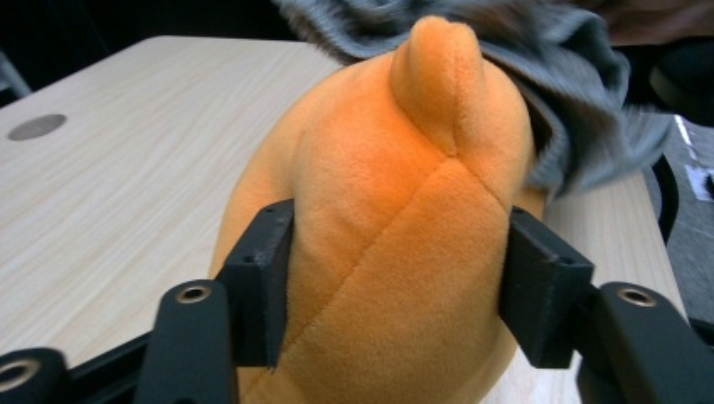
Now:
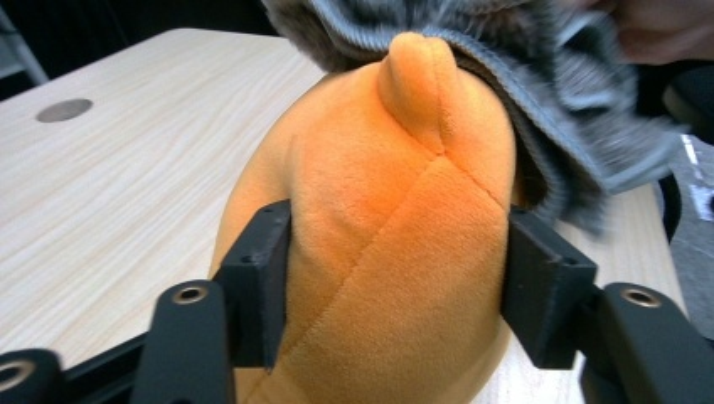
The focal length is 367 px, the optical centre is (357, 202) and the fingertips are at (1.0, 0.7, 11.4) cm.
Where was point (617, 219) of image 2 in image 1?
[608, 208]
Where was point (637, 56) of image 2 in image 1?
[637, 38]
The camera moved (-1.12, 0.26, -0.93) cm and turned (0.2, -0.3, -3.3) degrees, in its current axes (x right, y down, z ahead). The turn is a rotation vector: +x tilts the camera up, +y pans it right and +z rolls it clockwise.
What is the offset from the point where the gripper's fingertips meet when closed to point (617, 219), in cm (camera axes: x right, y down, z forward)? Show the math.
Match in image 1: (608, 208)
Lens distortion: small
With the camera's turn undone = (608, 208) rotated by (-0.2, 0.3, 3.3) degrees = (610, 224)
Shift in x = 610 − 617 = -7 px, too small to triangulate
Estimated depth ≈ 23.1 cm
Right of the camera ≈ 16.6 cm
Down from the camera ≈ 1.1 cm
From the fingertips = (right, down, depth) − fingertips = (16.6, 1.1, 23.1) − (1.0, 0.7, 11.4) = (15.6, 0.4, 11.7) cm
Between the fingers? no
